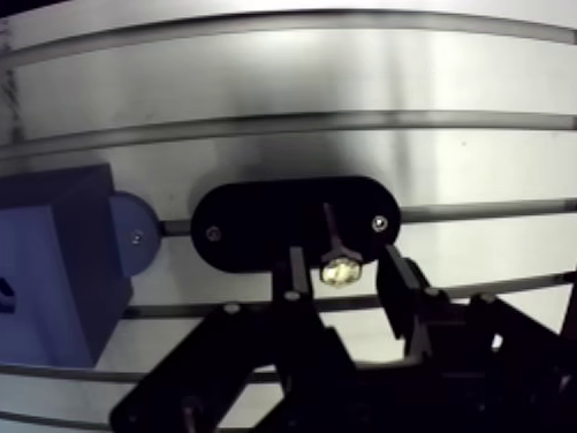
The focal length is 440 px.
which one is more distant the spot at pixel <80, 272> or the spot at pixel <366, 310>
Answer in JSON.

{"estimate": "spot at pixel <366, 310>"}

camera to the spot at pixel <529, 69> distance pls
Measure in cm. Answer in JSON.

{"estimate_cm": 20.2}

Could you tell me how far apart the blue block @ <22, 278> and the slotted bench @ <471, 173> really are? Measure in cm. Answer in JSON.

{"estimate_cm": 21.9}

Can you tell if the slotted bench @ <471, 173> is more than 40 cm away from the camera? Answer in JSON.

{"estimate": false}

the depth at the blue block @ <22, 278>? Measure in cm. Answer in JSON.

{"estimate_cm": 15.2}

Tell me the distance from the viewpoint to the spot at pixel <242, 301>. Measure in cm. Answer in JSON.

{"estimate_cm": 23.8}

Say the depth of the spot at pixel <386, 218>. Measure in cm. Answer in JSON.

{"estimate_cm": 21.4}

Distance between the spot at pixel <529, 69> and the spot at pixel <386, 218> please
Measure in cm. Answer in JSON.

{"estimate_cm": 11.4}

